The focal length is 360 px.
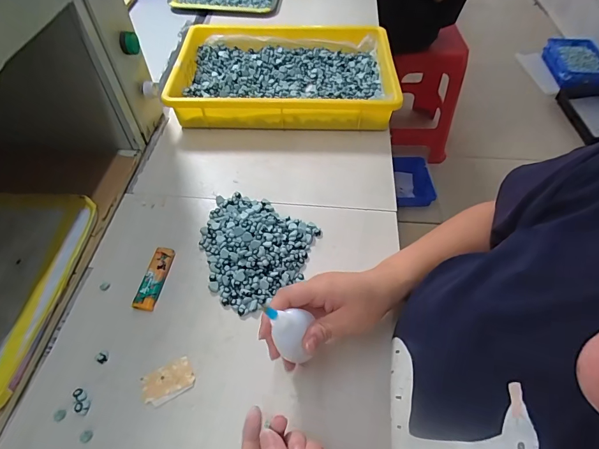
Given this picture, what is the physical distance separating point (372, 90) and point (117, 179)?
43.6 cm

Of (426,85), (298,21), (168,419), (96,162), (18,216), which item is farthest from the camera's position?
(426,85)

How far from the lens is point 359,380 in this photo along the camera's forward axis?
348mm

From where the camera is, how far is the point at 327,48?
2.285 ft

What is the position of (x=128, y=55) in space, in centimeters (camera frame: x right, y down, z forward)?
(-23.7, -23.4, 49.3)

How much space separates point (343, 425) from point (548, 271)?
22.2 centimetres

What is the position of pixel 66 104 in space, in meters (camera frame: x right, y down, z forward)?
(-0.314, -0.161, 0.480)

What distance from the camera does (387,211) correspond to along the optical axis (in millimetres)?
493

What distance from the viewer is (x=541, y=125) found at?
5.874 ft

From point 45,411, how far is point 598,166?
0.51 m

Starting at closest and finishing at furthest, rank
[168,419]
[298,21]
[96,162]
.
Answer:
[168,419]
[96,162]
[298,21]

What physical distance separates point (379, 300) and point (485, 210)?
18.9 centimetres

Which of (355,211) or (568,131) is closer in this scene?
(355,211)

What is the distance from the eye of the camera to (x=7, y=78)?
435 mm

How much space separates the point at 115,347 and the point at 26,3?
374mm

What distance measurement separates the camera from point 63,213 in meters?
0.46

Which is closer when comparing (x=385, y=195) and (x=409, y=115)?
(x=385, y=195)

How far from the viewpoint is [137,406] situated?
0.34 metres

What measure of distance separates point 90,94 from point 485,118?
171.2 centimetres

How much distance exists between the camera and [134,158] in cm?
53.7

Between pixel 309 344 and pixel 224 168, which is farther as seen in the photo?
pixel 224 168

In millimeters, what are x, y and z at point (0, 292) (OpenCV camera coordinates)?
(-328, 75, 391)

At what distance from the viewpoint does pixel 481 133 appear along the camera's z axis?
1.70 m
